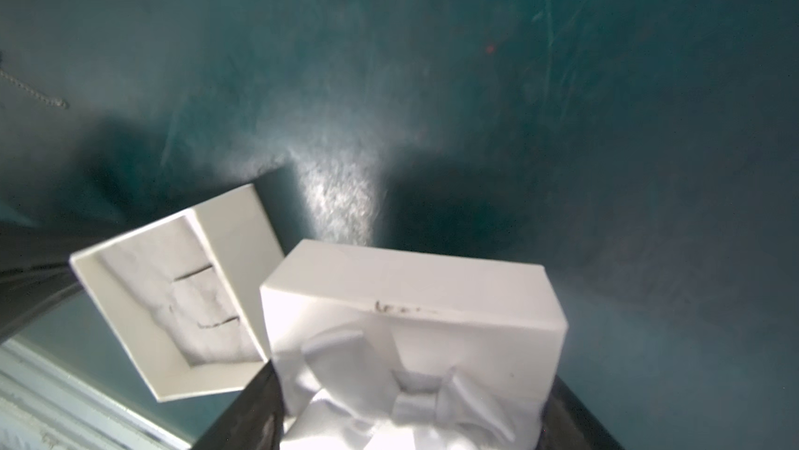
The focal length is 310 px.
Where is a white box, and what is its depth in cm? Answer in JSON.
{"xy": [194, 263], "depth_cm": 13.9}
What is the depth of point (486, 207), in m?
0.118
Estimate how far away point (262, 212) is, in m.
0.140
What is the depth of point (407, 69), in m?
0.111
